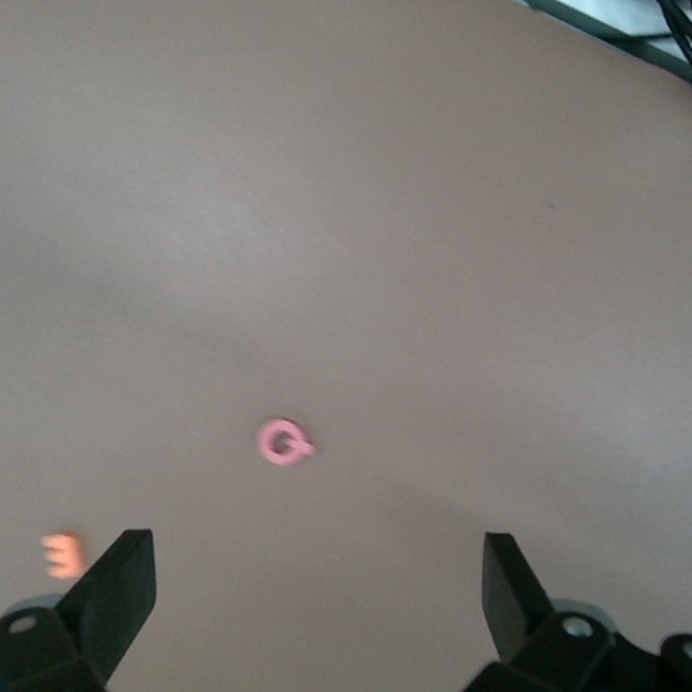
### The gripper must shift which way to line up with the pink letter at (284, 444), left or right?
left

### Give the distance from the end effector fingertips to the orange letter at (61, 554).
35.0 centimeters

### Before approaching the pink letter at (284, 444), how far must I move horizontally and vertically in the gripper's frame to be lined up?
left 4.1 centimeters; down 2.8 centimeters

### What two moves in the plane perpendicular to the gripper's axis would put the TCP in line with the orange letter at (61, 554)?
left 21.4 centimeters; down 11.5 centimeters

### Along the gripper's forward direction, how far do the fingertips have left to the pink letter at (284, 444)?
24.8 centimeters

